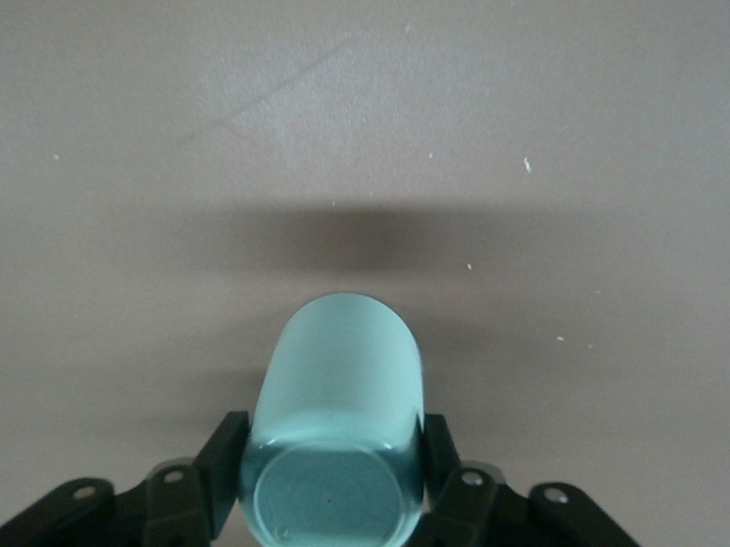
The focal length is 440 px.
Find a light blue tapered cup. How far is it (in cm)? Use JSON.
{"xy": [333, 479], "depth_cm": 12.3}
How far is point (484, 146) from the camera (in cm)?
18.2
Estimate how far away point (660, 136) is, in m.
0.180
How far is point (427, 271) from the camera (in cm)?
19.4
